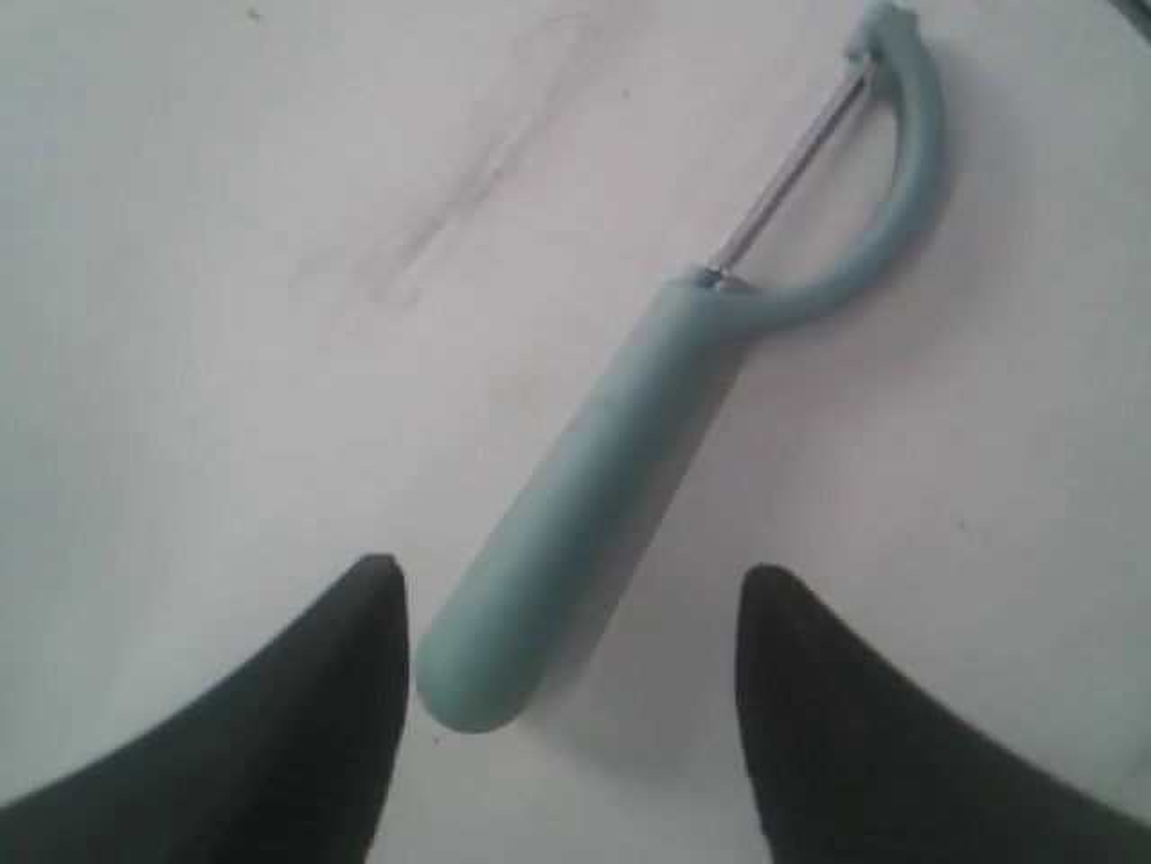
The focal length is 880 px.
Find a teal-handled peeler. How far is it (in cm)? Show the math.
Position in the image: (610, 486)
Edge pixels: (450, 728), (933, 67)
Size in the image = √((933 − 450)² + (728 − 67)²) = 819 px
Real size ≈ 15.3 cm
Distance = focal length × real size / size in the image = 880 × 15.3 / 819 = 16.4 cm
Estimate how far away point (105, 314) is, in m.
0.198
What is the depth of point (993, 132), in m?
0.173
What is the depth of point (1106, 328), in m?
0.171
